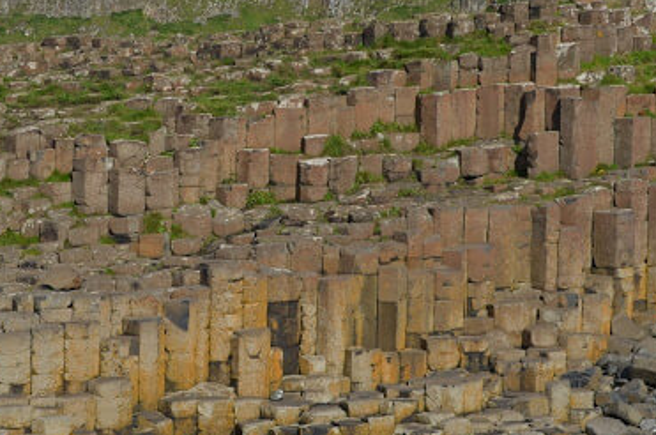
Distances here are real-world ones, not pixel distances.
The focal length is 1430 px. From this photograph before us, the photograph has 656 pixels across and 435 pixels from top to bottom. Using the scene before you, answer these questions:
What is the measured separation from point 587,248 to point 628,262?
3.23 ft

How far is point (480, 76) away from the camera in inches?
1518

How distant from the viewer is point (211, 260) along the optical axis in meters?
27.5

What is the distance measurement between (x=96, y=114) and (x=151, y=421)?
16421mm

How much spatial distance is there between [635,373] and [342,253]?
6382 mm

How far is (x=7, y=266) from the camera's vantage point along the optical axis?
28046mm

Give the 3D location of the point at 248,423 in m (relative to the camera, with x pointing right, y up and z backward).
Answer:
(-1.34, -3.47, -24.10)

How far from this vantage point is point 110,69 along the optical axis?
46.0 m

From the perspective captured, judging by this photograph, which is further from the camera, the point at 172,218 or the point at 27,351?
the point at 172,218

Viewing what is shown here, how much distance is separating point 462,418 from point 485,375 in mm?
2016

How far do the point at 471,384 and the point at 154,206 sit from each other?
8.73 m

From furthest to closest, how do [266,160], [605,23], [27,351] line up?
[605,23], [266,160], [27,351]

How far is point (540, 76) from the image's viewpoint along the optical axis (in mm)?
38655

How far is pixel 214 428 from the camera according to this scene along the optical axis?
2415cm

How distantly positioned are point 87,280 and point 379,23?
22619 mm

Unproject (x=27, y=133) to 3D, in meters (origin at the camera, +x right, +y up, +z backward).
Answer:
(-7.19, 2.01, -33.86)

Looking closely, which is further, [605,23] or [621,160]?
[605,23]

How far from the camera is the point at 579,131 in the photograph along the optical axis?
34577 millimetres

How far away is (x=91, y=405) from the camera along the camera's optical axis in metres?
23.0

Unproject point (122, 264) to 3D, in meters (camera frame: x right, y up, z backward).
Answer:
(-4.11, -0.94, -28.48)

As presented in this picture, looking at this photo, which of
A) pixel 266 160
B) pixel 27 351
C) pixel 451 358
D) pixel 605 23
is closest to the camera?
pixel 27 351

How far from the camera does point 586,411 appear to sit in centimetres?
2699

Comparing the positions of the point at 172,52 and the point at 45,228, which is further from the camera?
the point at 172,52
